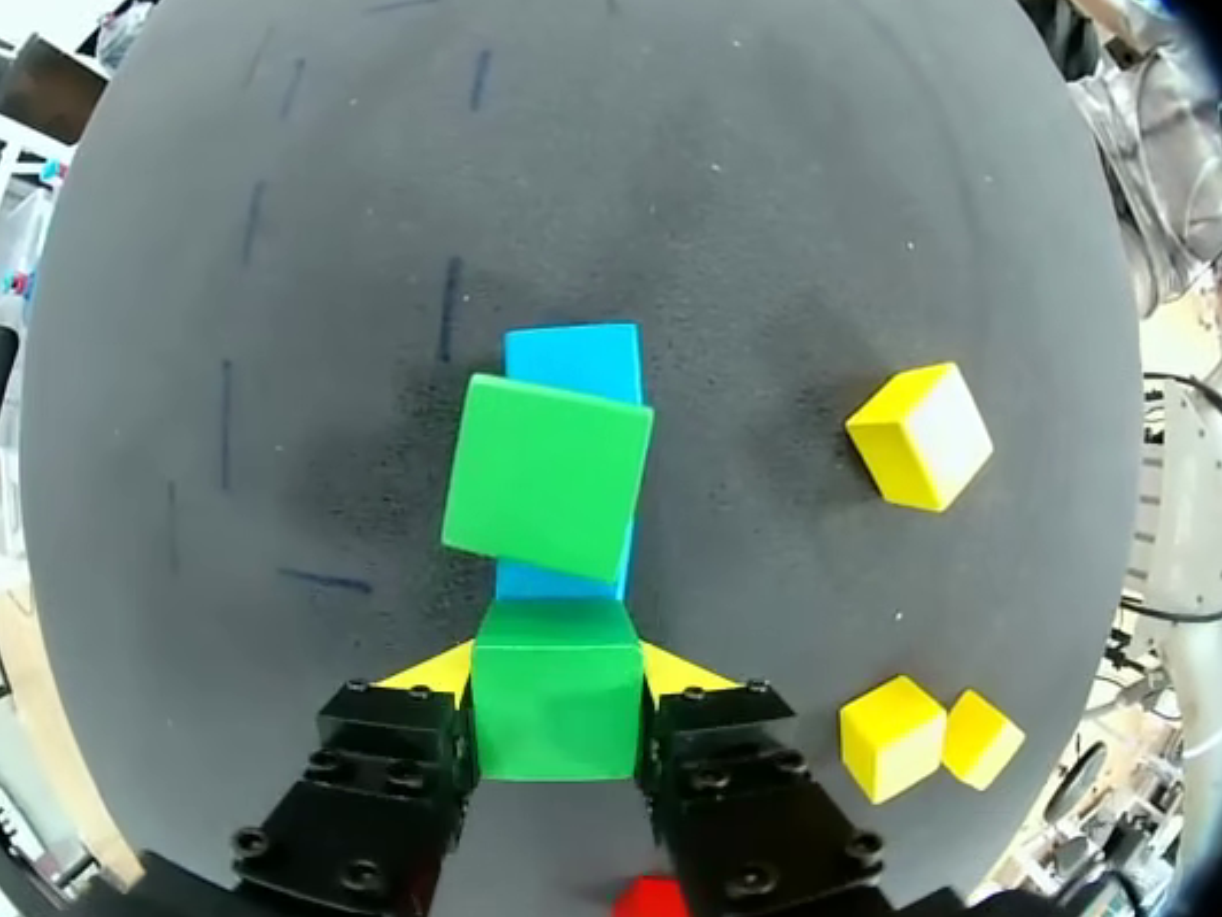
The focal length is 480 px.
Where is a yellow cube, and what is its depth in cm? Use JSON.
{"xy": [924, 442], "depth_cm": 9.9}
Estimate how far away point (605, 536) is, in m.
0.08
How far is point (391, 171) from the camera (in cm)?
13.4
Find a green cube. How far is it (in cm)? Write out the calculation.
Pixel: (550, 463)
Edges: (455, 458), (638, 496)
Span in pixels = √((638 - 455)² + (496 - 458)²) = 187 px
True span ≈ 3.0 cm
Depth = focal length · true span / span in pixels = 480 · 3.0 / 187 = 7.7 cm
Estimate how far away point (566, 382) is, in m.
0.10
